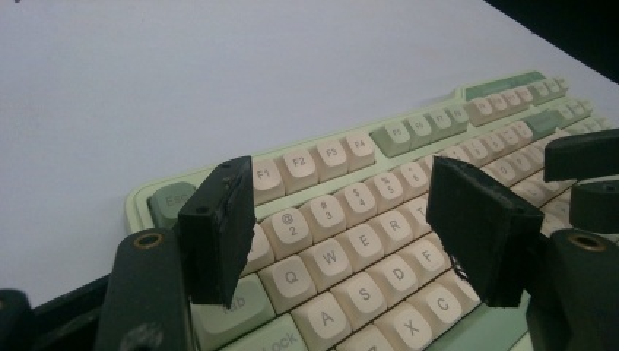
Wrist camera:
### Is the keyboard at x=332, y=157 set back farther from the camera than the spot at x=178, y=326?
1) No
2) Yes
2

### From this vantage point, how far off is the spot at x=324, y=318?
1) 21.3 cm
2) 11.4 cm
2

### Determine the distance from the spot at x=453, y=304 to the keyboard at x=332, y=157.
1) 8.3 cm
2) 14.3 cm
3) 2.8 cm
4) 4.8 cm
1

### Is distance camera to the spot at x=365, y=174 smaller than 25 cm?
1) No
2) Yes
2

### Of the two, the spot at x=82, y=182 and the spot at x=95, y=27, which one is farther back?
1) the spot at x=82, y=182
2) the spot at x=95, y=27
2

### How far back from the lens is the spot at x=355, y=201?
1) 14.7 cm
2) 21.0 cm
1

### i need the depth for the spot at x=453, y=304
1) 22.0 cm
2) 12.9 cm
2

